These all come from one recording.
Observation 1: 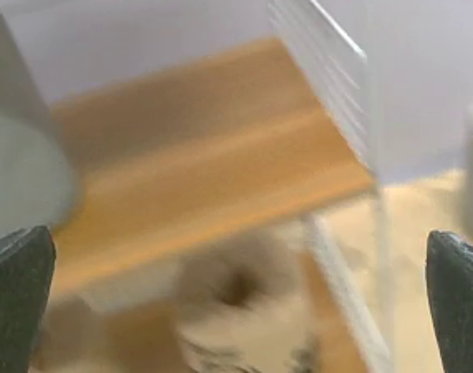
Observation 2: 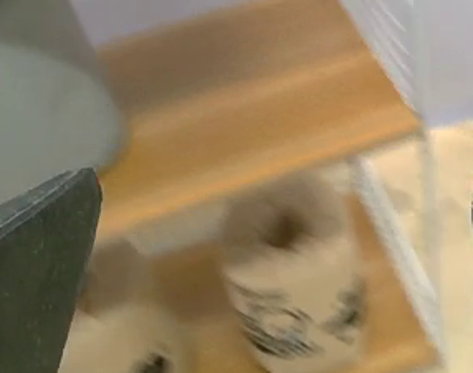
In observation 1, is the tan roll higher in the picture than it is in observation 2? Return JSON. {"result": "no"}
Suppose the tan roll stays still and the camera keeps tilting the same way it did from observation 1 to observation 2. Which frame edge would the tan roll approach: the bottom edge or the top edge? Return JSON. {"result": "the top edge"}
